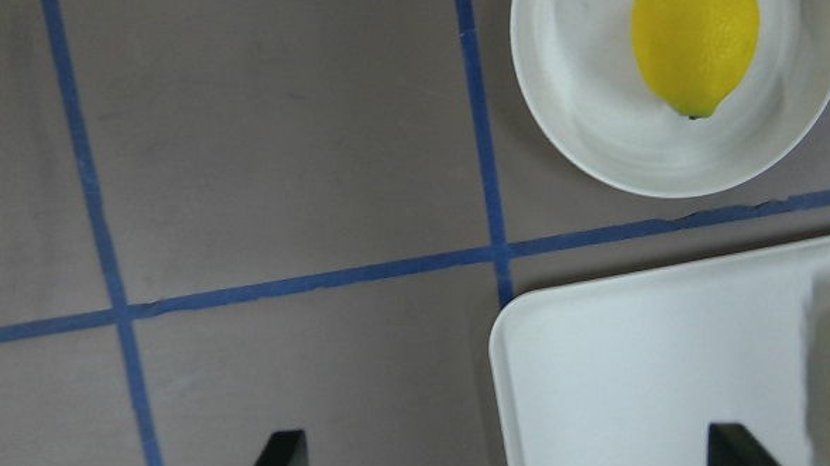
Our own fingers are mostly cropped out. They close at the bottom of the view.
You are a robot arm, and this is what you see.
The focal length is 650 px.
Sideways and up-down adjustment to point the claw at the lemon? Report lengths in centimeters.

It needs 11.2 cm right and 12.9 cm up.

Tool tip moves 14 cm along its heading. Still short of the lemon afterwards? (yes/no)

yes

